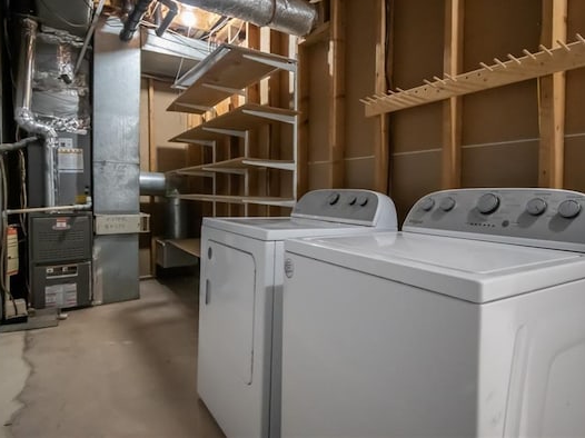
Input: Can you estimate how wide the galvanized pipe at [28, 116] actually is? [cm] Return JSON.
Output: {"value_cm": 11}
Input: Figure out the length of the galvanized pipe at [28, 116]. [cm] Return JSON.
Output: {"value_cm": 133}
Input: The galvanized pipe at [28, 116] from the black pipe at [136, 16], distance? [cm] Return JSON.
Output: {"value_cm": 105}
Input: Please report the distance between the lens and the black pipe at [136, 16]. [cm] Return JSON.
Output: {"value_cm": 312}
